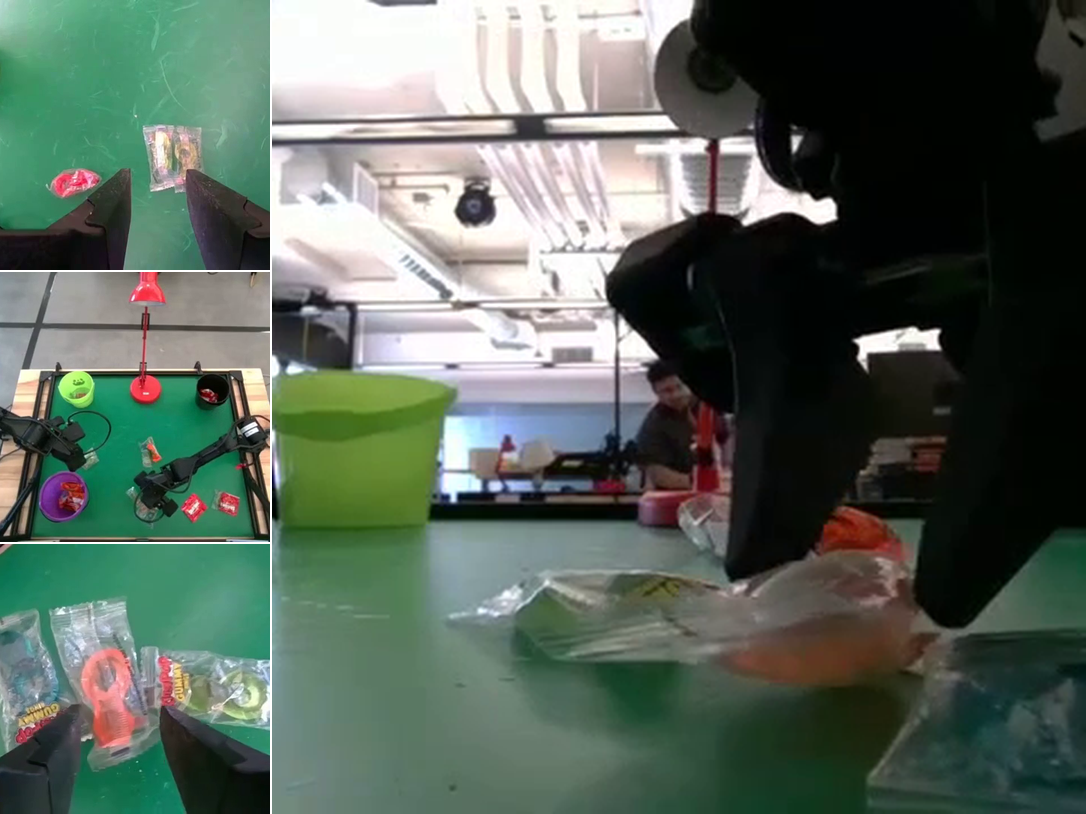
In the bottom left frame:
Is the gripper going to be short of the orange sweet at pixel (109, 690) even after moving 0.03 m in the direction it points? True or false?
false

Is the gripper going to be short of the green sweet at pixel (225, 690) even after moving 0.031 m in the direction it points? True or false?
false

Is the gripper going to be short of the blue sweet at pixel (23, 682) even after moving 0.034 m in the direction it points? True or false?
false

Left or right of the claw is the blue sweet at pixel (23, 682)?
left

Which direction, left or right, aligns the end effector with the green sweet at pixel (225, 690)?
right

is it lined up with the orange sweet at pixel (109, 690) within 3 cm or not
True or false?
true

